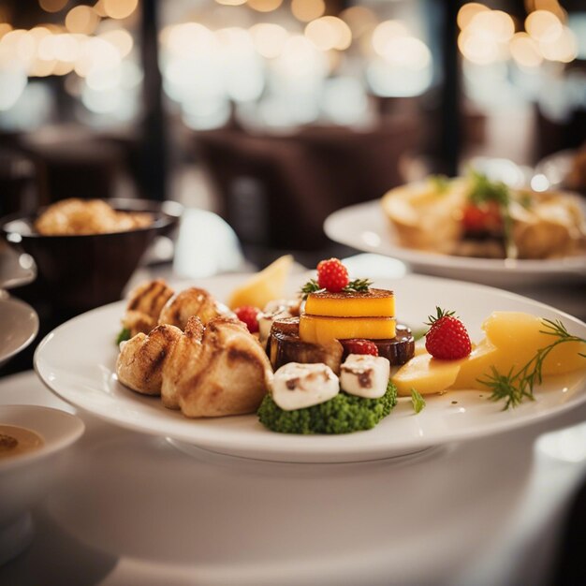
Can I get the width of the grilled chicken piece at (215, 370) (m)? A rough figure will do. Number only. 0.05
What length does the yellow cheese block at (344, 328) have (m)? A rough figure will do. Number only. 0.05
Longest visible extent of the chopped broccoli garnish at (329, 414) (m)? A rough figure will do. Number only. 0.06
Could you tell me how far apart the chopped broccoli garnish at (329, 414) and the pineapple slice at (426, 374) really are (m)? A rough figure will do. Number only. 0.07
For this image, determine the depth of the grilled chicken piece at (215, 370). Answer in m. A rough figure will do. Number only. 0.54
